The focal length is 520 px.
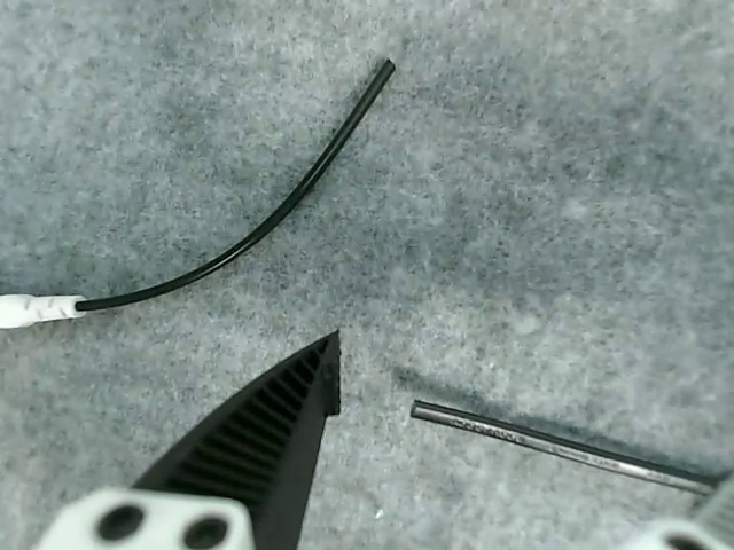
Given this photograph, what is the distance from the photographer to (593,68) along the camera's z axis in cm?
14.4

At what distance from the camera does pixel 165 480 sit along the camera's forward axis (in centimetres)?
8.2

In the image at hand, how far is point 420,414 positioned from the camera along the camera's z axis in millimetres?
150

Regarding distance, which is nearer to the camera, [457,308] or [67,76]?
[457,308]

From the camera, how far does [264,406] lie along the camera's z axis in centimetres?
10.5

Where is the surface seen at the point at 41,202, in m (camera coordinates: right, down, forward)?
(-0.107, -0.024, 0.171)

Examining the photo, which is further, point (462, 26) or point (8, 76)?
point (8, 76)

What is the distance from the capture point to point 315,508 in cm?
15.6

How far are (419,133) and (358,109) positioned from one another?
0.019 metres

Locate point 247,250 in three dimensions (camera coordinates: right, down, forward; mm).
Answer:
(-37, -8, 159)

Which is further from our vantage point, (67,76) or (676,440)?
(67,76)

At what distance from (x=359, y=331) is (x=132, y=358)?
0.243 ft

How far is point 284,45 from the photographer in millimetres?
158

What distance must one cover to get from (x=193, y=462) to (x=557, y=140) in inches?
4.80

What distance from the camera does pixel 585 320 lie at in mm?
143

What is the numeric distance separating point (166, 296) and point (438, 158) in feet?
0.309

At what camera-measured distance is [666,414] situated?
0.457 ft
